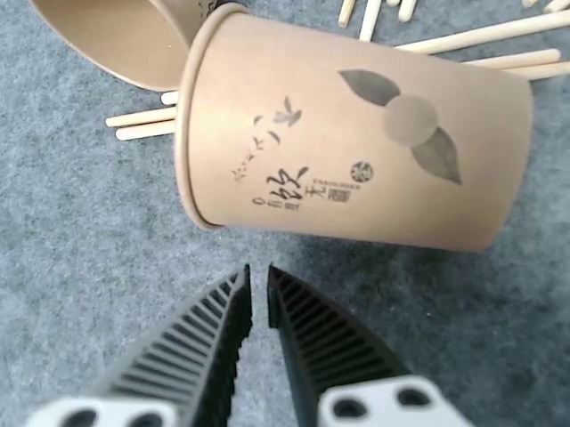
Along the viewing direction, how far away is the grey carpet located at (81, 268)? 17.3 cm.
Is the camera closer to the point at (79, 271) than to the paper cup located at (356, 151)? No.
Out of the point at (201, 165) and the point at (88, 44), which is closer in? The point at (201, 165).
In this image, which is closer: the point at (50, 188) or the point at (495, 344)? The point at (495, 344).
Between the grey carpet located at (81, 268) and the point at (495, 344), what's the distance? 16.1 cm.
